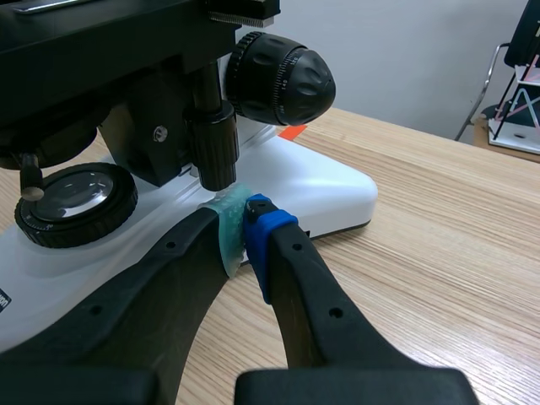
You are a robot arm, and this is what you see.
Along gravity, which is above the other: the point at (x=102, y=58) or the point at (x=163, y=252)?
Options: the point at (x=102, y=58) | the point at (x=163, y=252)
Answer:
the point at (x=102, y=58)
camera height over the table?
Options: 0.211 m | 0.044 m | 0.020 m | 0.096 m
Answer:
0.211 m
